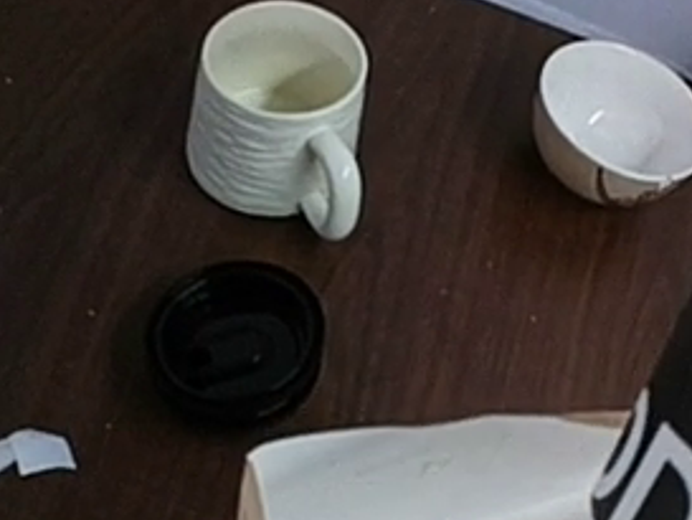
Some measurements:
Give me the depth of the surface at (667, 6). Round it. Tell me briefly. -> The surface at (667, 6) sits about 0.66 m away.
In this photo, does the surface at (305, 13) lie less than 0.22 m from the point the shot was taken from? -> No.
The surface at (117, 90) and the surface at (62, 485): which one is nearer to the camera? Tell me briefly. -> The surface at (62, 485), I think.
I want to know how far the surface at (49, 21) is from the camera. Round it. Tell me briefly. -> Roughly 0.56 m.
